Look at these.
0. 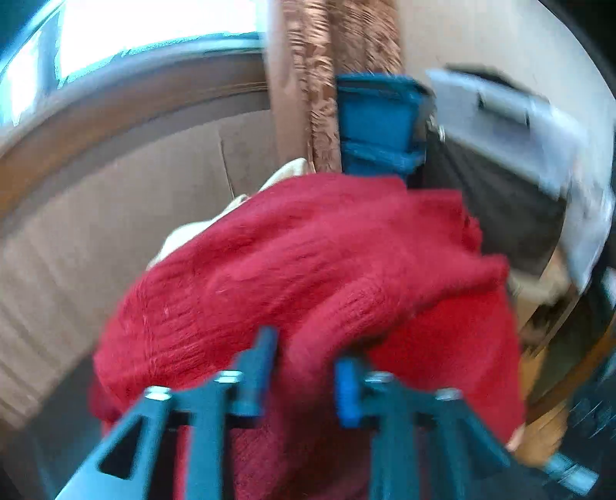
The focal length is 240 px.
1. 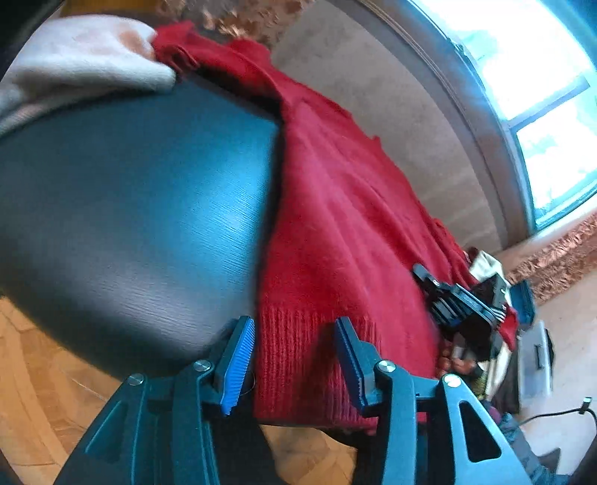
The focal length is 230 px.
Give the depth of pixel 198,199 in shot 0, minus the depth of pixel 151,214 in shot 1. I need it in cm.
47.6 cm.

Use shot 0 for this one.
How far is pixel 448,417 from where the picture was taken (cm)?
5.4 cm.

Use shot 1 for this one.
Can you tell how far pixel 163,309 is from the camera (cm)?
10.2 cm.

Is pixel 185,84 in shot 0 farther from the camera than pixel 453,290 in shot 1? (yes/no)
Yes.

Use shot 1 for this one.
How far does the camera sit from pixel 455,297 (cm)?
24.6 cm.

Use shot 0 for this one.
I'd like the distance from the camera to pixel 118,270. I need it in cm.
47.5 cm.

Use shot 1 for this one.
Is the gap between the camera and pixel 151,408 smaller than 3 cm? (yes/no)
No.

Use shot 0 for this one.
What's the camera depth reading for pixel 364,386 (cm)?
7.5 cm.

